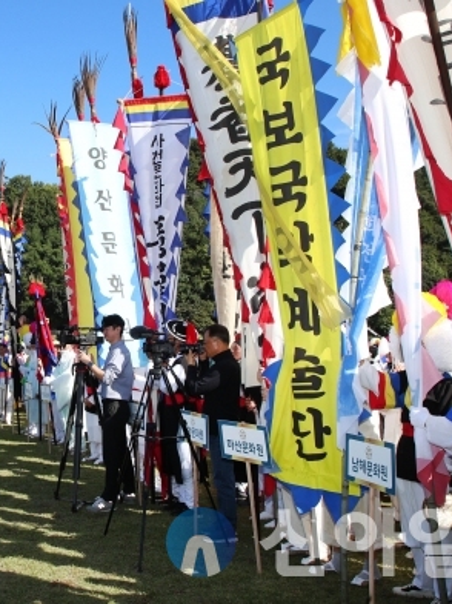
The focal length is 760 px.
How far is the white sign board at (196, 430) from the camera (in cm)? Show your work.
Edge pixels: (196, 412), (196, 445)
Physical size ~ 25.5 cm
Size in the image = 445 - 412 = 33 px
Depth = focal length * physical size / size in the image = 760 * 25.5 / 33 = 587.3 cm
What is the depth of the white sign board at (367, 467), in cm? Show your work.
Edge pixels: (347, 433), (394, 493)
Physical size ~ 42.4 cm
Size in the image = sqrt((394 - 347)**2 + (493 - 433)**2) = 76 px
Depth = focal length * physical size / size in the image = 760 * 42.4 / 76 = 424.0 cm
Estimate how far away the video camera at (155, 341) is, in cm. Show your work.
Edge pixels: (130, 335), (175, 352)
Physical size ~ 36.9 cm
Size in the image = sqrt((175 - 130)**2 + (352 - 335)**2) = 48 px
Depth = focal length * physical size / size in the image = 760 * 36.9 / 48 = 584.2 cm
